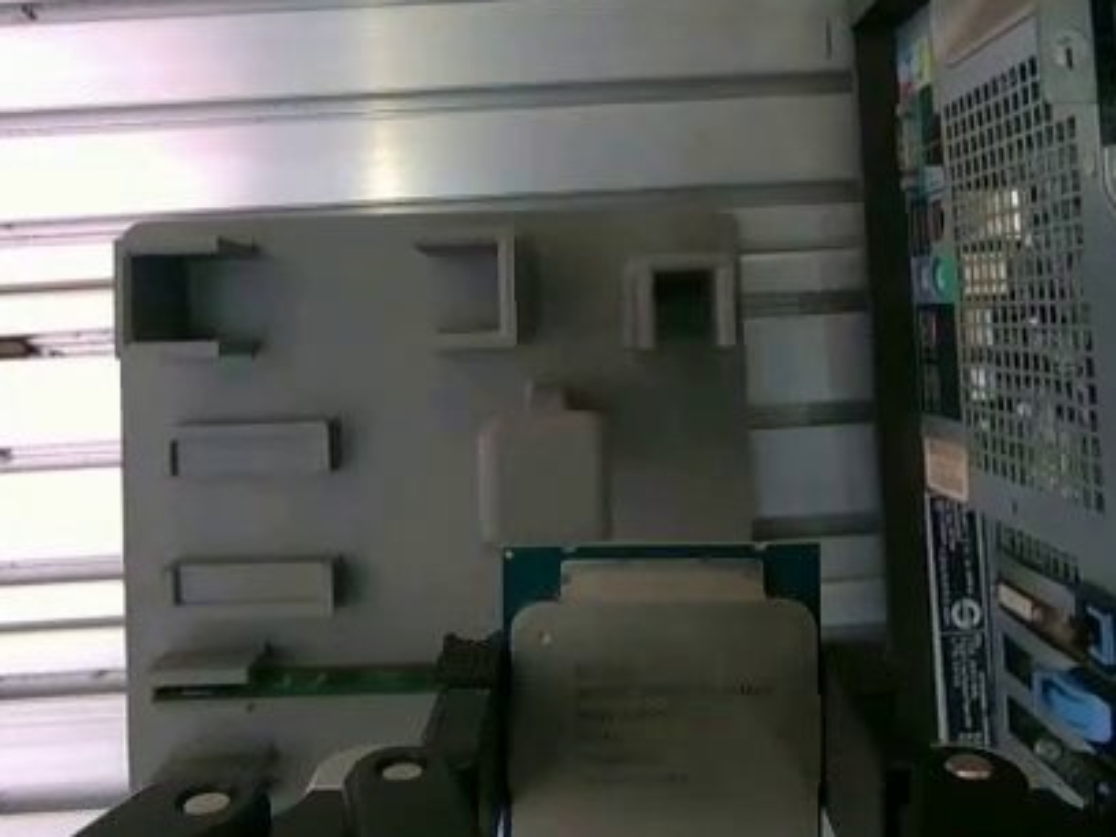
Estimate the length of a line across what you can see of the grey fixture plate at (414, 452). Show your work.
True size ≈ 21.9 cm
Edge pixels: (124, 507), (752, 485)
Apparent size = √((752 - 124)² + (507 - 485)²) = 628 px
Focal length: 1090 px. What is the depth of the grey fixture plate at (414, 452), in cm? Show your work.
Depth = focal length × true size / apparent size = 1090 × 21.9 / 628 = 38.0 cm
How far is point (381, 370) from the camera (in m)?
0.377
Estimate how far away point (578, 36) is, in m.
0.390
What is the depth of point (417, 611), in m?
0.375
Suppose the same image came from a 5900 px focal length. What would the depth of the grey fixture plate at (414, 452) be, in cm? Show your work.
Depth = focal length × true size / apparent size = 5900 × 21.9 / 628 = 205.7 cm
